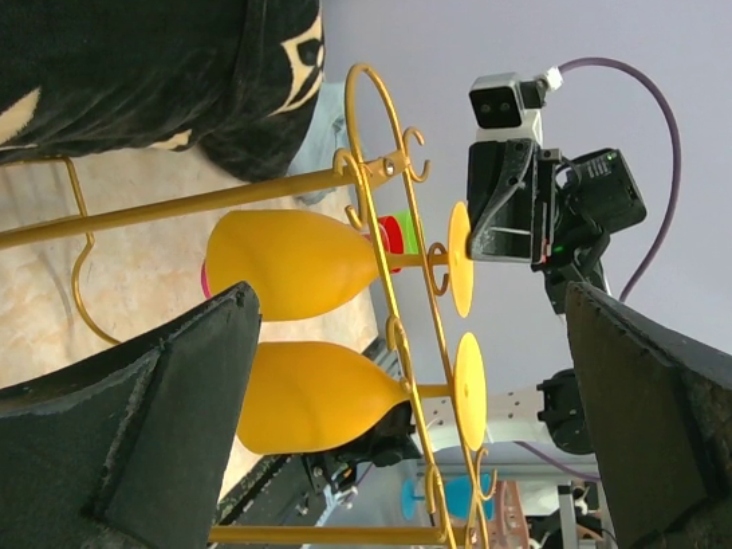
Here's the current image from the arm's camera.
- side shift to align with the black cloth located at (144, 28): left: 17.4 centimetres
- fingertips to the black cloth located at (144, 28) along approach axis: 23.0 centimetres
